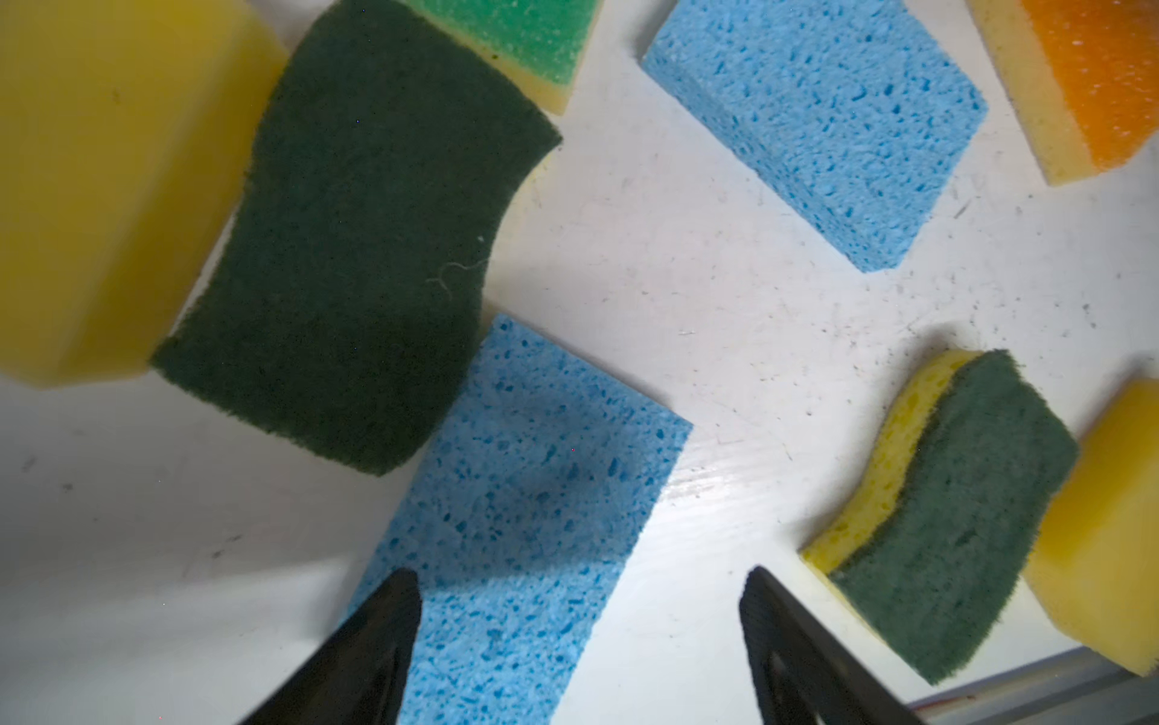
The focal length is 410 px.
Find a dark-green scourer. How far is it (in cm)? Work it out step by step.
Position in the image: (323, 341)
Endpoints: (278, 433), (455, 43)
Span in pixels = √((455 - 278)² + (433 - 43)²) = 428 px
Actual span ≈ 10.9 cm
Distance from the camera = focal length × actual span / span in pixels = 410 × 10.9 / 428 = 10.4 cm
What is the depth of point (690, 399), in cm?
15.7
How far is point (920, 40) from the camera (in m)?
0.152
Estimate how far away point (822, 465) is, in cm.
17.0
